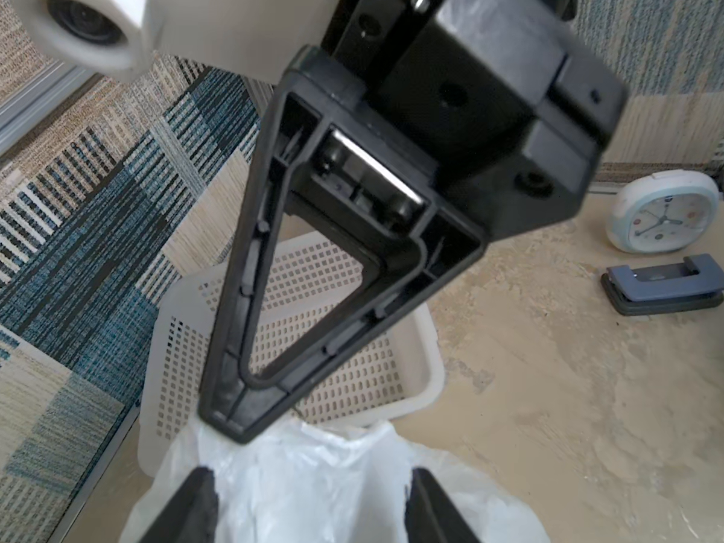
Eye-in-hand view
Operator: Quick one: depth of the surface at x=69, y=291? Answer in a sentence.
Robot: The surface at x=69, y=291 sits about 504 mm away.
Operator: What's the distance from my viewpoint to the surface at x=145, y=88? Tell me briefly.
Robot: Roughly 570 mm from the viewpoint.
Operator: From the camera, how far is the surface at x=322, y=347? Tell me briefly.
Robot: Close to 101 mm.
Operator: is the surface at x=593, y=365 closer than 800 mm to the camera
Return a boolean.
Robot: true
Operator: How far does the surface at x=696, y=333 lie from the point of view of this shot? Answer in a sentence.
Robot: I'd estimate 507 mm.
